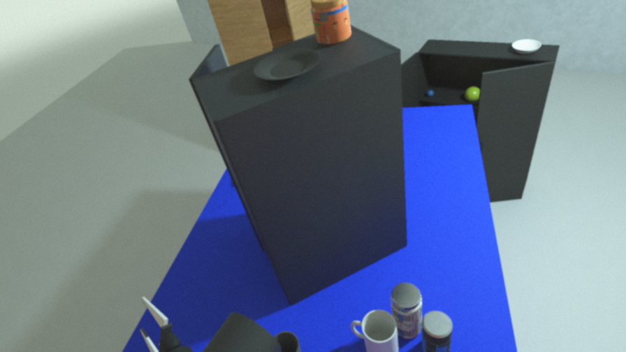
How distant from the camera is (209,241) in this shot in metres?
1.353

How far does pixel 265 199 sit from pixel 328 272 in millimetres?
361

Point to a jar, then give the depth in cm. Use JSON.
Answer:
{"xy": [406, 309], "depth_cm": 87.6}

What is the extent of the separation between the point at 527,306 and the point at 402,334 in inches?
47.46

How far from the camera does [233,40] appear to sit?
2335 mm

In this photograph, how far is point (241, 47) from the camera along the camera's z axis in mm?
2354

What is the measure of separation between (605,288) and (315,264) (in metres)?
1.637

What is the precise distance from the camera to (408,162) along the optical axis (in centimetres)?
147.9

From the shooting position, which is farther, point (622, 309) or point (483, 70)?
point (483, 70)

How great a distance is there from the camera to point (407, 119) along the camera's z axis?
1.698m

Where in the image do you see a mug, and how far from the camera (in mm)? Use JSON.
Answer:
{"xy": [378, 331], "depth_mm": 985}

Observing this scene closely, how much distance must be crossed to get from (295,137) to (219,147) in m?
0.295

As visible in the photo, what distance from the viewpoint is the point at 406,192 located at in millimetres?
1357

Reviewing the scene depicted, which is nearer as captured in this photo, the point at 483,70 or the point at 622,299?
the point at 622,299

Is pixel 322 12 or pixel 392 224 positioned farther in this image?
pixel 392 224

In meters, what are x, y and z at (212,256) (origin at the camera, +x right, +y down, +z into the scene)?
(-0.344, 0.277, 1.296)

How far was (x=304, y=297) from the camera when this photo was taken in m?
1.100

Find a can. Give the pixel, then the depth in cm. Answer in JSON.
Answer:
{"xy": [437, 332], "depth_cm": 84.4}

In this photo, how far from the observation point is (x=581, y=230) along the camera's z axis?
2083 millimetres

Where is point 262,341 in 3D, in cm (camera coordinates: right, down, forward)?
(-7.4, 24.2, 55.0)
